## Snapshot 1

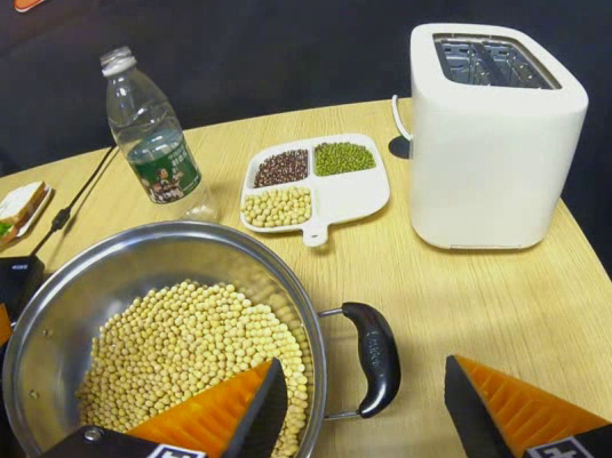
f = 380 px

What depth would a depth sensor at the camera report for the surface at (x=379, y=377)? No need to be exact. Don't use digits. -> one hundred seventy-six millimetres
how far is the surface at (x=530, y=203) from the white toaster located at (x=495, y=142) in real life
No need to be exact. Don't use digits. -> sixty-three millimetres
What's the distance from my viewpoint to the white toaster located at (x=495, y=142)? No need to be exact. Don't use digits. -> one hundred ninety-one millimetres
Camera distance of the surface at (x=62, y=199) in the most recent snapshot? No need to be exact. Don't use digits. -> four hundred seventy-eight millimetres
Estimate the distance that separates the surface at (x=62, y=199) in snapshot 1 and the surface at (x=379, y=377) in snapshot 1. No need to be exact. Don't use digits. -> five hundred thirty-four millimetres
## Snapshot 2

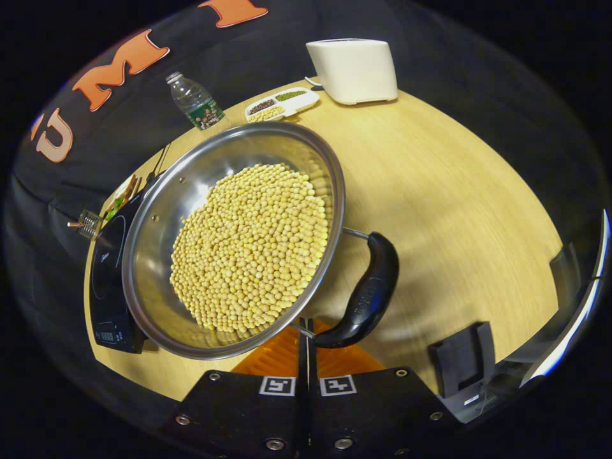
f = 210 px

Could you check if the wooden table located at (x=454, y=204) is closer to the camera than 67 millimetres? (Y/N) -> N
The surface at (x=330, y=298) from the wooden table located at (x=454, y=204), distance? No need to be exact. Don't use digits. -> one hundred fifty-three millimetres
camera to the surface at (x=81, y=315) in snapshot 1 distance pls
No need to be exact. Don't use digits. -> two hundred seventy-one millimetres
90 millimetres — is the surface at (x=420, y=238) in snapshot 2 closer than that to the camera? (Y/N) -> N
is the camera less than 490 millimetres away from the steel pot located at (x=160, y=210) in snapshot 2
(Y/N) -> Y
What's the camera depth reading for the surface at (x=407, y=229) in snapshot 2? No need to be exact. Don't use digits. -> one hundred sixty-two millimetres
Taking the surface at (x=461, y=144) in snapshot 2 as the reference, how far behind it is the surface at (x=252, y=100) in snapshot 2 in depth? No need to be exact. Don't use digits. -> two hundred forty-eight millimetres
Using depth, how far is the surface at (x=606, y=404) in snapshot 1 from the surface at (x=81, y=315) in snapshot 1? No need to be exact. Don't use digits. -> four hundred ten millimetres
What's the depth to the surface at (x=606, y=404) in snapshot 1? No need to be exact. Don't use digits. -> one hundred fifty-three millimetres
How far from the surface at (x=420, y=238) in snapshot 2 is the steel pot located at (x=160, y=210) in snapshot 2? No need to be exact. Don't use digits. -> two hundred eighty-eight millimetres
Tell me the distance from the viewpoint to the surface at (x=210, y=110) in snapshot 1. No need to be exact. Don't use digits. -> five hundred ninety millimetres
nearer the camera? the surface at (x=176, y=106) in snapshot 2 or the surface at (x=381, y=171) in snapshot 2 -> the surface at (x=381, y=171) in snapshot 2
